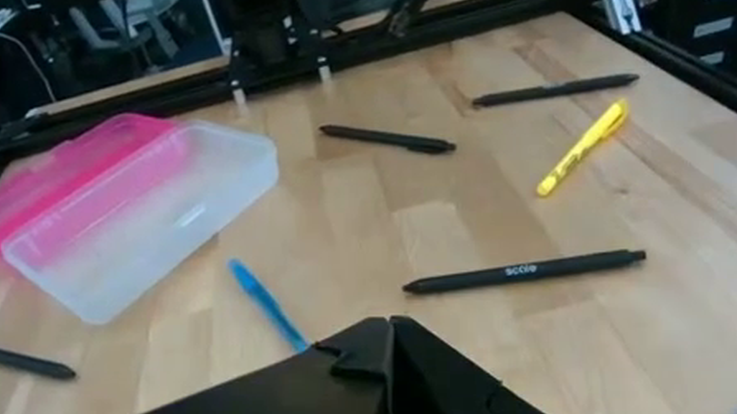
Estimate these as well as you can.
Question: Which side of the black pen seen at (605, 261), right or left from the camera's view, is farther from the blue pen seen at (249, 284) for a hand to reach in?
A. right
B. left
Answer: A

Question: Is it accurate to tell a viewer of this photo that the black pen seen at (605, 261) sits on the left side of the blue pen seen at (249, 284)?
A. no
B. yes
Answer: A

